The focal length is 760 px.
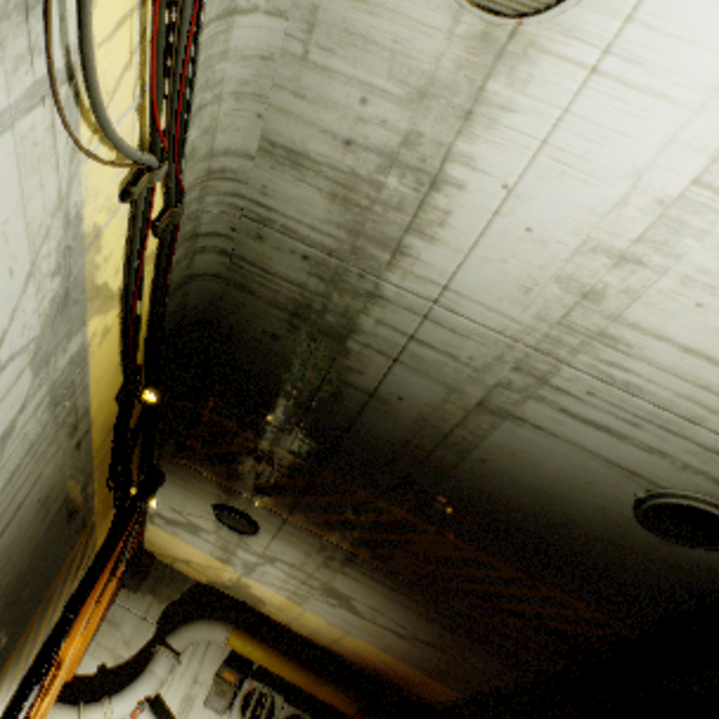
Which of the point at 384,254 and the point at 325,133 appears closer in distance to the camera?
the point at 325,133

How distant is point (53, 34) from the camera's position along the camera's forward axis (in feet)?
8.76

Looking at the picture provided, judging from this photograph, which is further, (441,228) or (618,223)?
(441,228)

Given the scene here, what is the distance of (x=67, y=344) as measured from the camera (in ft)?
15.3

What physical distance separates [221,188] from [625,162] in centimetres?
292

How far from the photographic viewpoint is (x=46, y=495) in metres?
6.00

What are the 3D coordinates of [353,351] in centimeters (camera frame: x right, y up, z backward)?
(-11, 11, -734)

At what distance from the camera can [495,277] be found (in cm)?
590

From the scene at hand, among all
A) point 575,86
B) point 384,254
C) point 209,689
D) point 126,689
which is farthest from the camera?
point 209,689

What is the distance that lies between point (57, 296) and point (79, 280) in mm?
253

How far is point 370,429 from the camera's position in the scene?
8424mm

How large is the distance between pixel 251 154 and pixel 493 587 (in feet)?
23.0

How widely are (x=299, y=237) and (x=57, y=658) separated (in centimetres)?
868

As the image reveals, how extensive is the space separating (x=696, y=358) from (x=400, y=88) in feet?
9.41

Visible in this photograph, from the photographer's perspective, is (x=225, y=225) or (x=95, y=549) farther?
(x=95, y=549)

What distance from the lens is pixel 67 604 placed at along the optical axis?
963cm

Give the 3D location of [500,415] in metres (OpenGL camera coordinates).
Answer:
(1.19, -0.45, -7.35)

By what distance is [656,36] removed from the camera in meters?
4.08

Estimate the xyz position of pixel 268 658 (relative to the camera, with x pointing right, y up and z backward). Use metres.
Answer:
(-1.93, -5.78, -15.61)

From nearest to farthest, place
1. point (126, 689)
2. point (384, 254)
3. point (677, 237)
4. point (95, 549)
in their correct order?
point (677, 237) < point (384, 254) < point (95, 549) < point (126, 689)

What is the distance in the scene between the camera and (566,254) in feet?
18.0

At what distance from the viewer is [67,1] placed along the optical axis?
266 cm

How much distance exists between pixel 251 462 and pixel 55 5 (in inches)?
323
